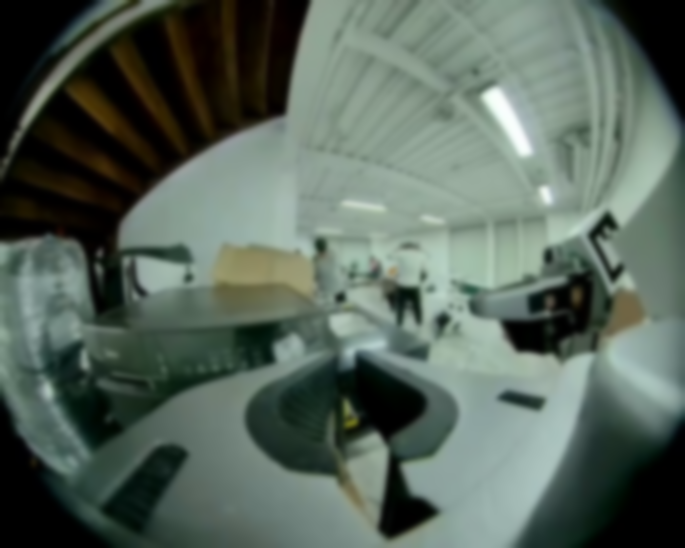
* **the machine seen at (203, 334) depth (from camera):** 22 cm
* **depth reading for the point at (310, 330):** 33 cm
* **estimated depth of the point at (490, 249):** 382 cm
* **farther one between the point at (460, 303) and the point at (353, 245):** the point at (353, 245)
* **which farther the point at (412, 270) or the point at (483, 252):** the point at (483, 252)
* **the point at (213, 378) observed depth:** 22 cm
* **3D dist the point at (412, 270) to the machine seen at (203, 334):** 276 cm
